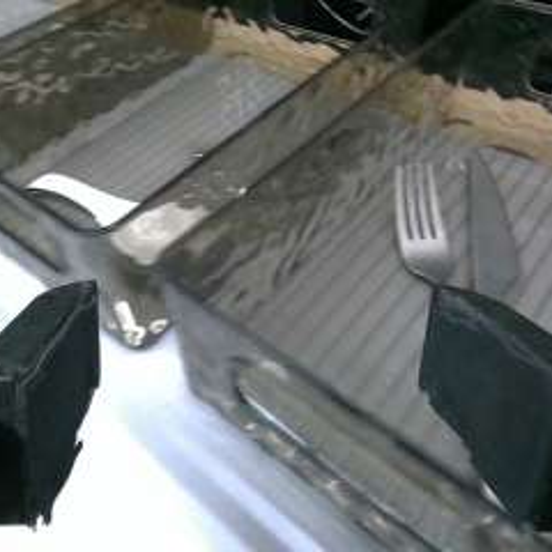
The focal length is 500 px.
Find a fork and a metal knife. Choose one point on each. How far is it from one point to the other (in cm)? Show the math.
Fork: at (424, 238), depth ≈ 25.4 cm
Metal knife: at (491, 231), depth ≈ 25.5 cm
Offset in the image plane ≈ 3.5 cm
Depth offset = 25.5 - 25.4 = 0.1 cm
Straight-line distance = √(offset in the image plane² + depth offset²) = √(3.5² + 0.1²) = 3.5 cm
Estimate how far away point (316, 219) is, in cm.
24.0
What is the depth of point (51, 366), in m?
0.073
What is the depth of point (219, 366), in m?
0.170
